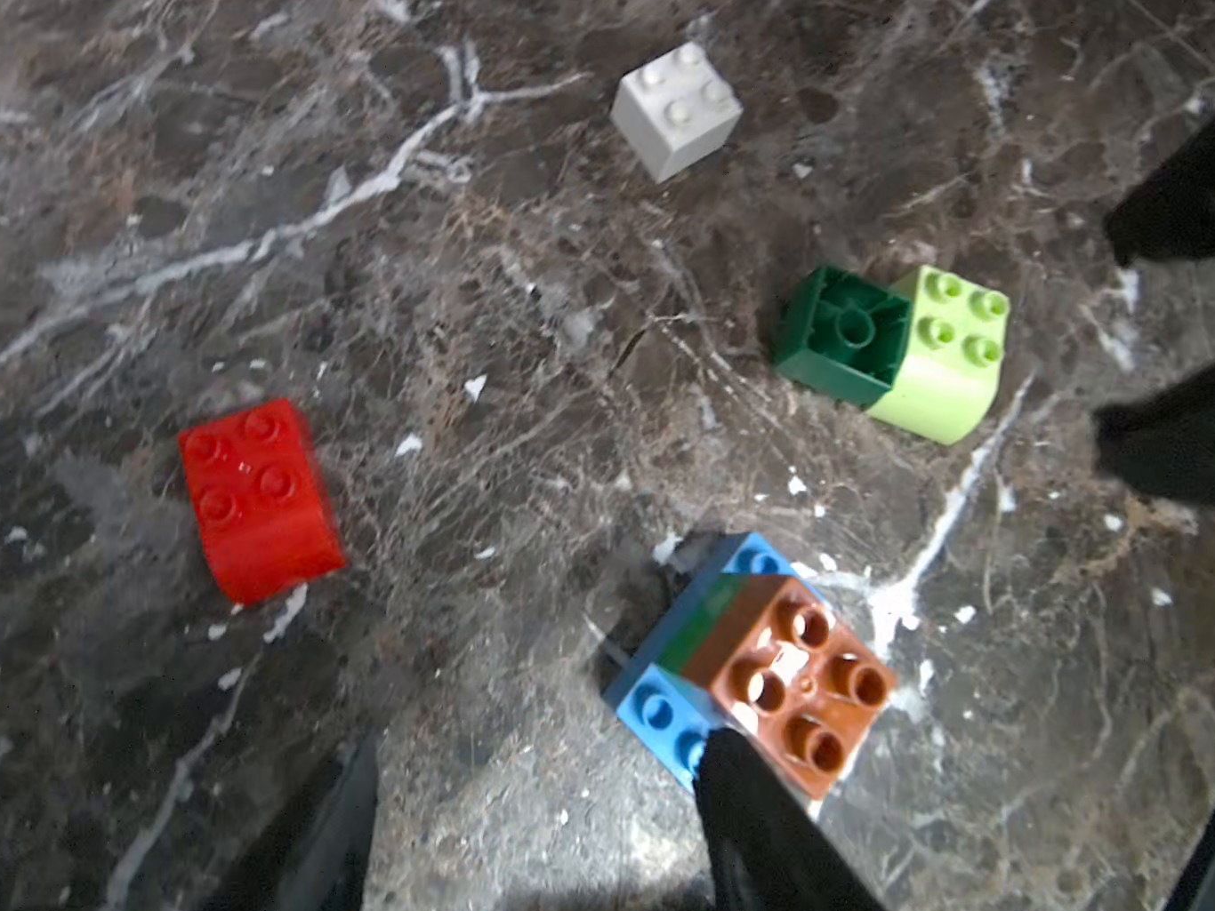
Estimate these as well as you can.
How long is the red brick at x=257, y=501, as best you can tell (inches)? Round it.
2 in
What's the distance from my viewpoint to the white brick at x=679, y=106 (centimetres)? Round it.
21 cm
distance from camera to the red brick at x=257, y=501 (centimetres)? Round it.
16 cm
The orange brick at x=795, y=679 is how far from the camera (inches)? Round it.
5 in
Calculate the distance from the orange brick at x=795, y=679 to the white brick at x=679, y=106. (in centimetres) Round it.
17 cm
